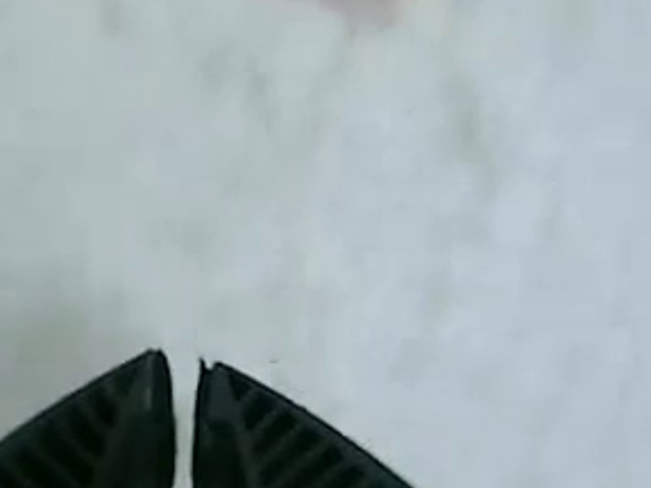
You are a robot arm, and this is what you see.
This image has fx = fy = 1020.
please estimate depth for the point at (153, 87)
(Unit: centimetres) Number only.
18.3

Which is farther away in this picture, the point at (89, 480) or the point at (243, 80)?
point at (243, 80)

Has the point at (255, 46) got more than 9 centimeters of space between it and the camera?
yep

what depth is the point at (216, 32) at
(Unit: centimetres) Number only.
18.7

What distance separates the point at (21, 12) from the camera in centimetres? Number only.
18.0

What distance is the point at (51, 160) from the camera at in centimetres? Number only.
17.7

